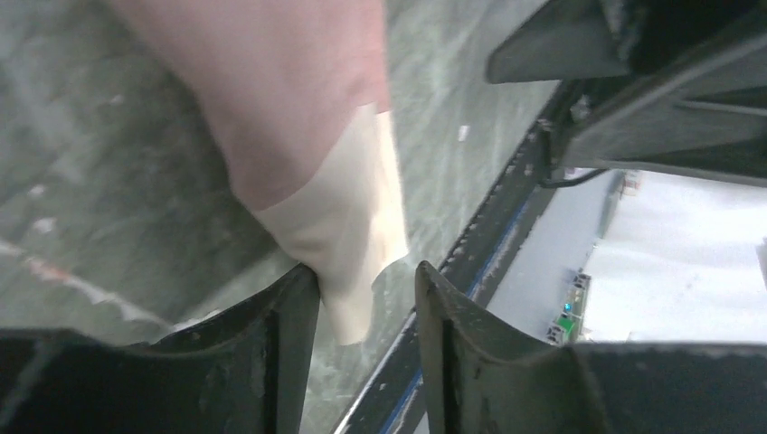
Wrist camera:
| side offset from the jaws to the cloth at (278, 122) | left: 2.3 centimetres |
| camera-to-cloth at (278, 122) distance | 10.8 centimetres |
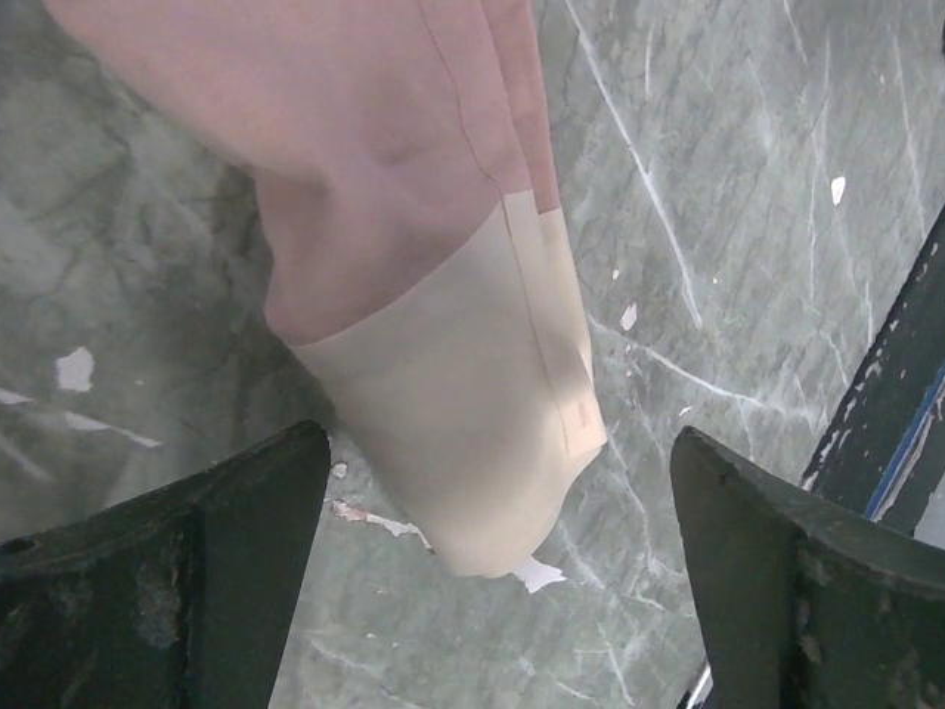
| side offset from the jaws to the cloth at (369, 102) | left: 2.3 centimetres |
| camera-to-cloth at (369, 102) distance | 12.0 centimetres |
